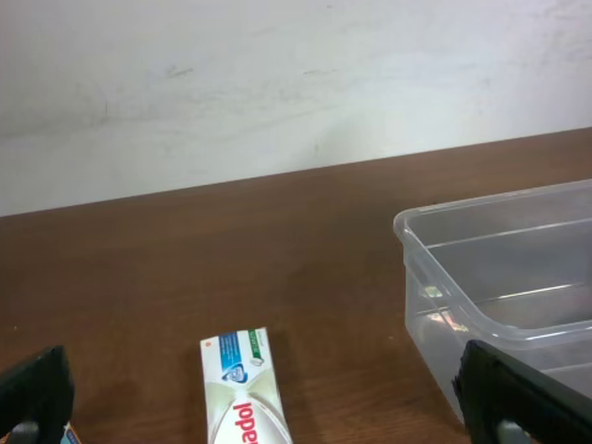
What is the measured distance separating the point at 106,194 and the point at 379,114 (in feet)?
1.40

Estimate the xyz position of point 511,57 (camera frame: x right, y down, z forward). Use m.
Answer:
(0.314, -0.241, 0.605)

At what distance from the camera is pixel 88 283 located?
16.14 inches

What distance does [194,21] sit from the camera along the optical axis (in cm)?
49.9

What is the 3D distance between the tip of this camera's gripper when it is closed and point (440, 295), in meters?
0.17

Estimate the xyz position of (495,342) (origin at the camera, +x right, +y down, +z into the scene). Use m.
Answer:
(0.095, 0.058, 0.197)

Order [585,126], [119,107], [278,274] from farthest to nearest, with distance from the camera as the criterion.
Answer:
[585,126], [119,107], [278,274]

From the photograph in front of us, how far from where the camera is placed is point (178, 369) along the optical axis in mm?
308

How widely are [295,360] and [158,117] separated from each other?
39.5 cm

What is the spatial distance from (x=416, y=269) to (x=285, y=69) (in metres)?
0.38

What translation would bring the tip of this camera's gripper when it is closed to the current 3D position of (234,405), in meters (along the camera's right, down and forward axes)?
(-0.030, 0.079, 0.149)

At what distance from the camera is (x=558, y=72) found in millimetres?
631

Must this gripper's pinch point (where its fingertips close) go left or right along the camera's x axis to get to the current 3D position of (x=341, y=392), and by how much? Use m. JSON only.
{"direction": "right", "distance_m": 0.039}

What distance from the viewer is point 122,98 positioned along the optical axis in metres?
0.52

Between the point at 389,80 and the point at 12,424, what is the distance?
599 millimetres

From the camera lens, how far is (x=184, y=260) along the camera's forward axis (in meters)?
0.43

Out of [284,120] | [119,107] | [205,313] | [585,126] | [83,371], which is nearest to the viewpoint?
[83,371]

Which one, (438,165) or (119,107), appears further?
(438,165)

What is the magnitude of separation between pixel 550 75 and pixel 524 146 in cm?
11.0

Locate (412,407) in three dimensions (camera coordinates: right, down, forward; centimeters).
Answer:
(7.7, 12.4, 27.1)

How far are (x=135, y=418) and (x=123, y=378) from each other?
0.04 metres

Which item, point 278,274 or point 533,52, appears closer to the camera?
point 278,274

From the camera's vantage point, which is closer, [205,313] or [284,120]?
[205,313]

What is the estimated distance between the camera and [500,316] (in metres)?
0.33

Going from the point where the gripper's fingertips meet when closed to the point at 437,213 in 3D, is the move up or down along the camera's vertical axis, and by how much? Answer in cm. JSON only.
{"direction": "up", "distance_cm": 4.0}

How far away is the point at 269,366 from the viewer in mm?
272

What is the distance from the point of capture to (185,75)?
52.7cm
